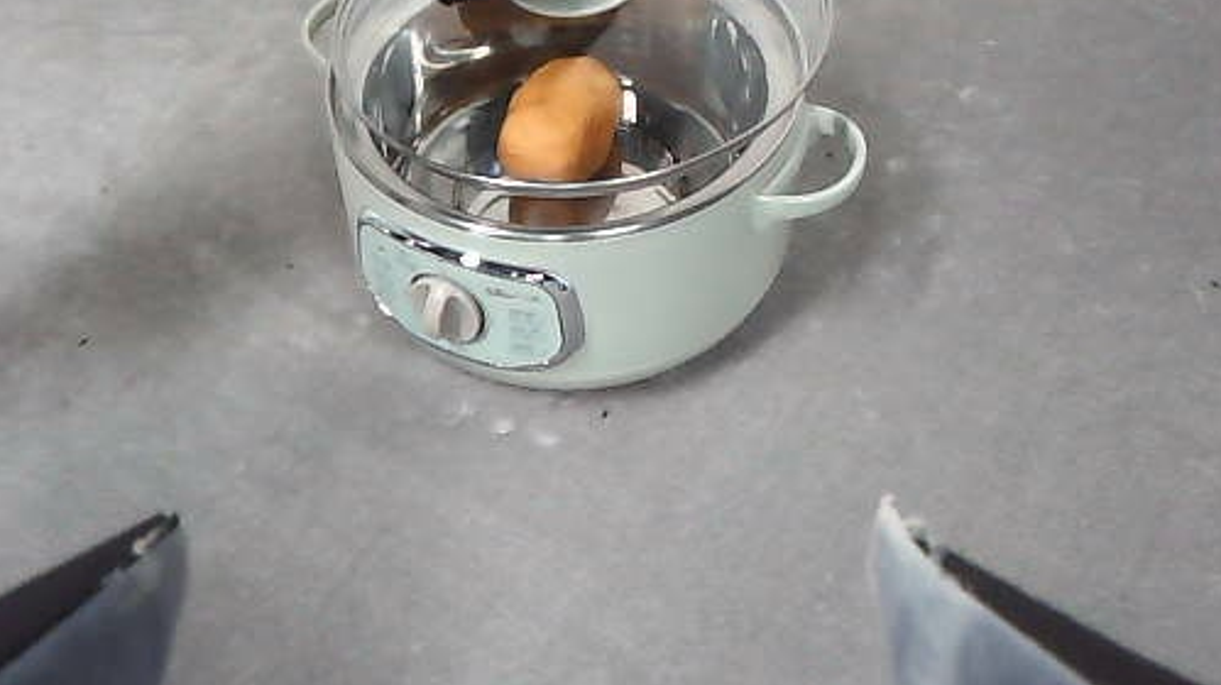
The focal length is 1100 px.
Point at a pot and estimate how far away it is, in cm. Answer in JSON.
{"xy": [656, 258], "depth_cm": 49.5}
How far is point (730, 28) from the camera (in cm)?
57.3
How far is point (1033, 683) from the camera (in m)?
0.099
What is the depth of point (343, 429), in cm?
58.0
